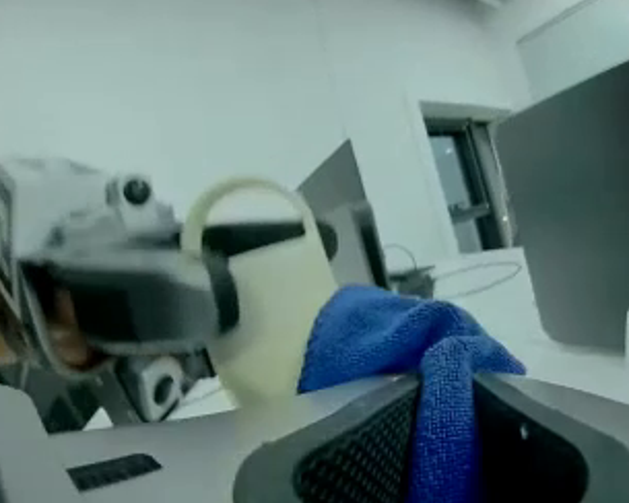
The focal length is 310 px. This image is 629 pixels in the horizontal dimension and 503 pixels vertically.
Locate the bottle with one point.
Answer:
[256,295]

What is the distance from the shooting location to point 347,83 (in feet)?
5.806

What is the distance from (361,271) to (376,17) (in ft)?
6.930

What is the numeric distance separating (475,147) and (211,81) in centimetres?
212.0

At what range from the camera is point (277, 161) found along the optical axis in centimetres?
162.9

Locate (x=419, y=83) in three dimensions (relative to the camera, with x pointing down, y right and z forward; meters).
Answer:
(-1.195, 0.667, 1.931)

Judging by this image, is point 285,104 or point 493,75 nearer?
point 285,104

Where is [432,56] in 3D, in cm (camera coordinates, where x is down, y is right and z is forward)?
(-149.5, 78.7, 199.0)

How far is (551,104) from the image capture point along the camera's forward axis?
184mm

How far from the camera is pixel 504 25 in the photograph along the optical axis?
2051 millimetres

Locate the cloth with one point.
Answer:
[427,481]

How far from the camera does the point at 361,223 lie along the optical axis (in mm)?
613

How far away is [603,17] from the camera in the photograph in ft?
4.004

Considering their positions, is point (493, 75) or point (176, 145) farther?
point (493, 75)

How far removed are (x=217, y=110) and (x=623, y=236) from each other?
1.724m

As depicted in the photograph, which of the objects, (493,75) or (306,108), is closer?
(306,108)

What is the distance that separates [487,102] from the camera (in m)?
2.140

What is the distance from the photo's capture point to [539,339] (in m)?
0.303

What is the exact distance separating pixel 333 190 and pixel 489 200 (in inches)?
78.45
